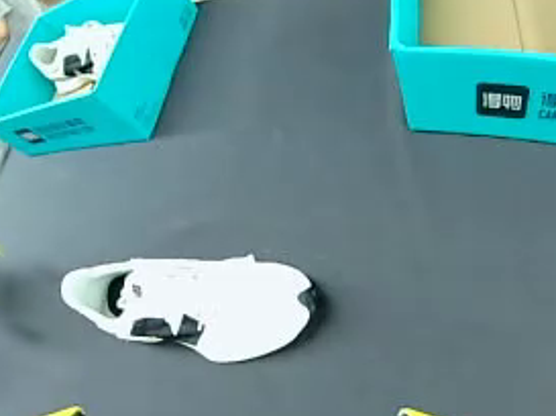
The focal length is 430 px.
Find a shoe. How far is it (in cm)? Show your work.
Location: (196, 306)
Edge pixels: (186, 260), (190, 349)
Size in the image = √((190 - 186)² + (349 - 260)²) = 89 px
Real size ≈ 10.5 cm
Depth = focal length × real size / size in the image = 430 × 10.5 / 89 = 50.7 cm
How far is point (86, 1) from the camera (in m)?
0.71
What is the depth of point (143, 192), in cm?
62.9
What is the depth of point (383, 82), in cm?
49.8
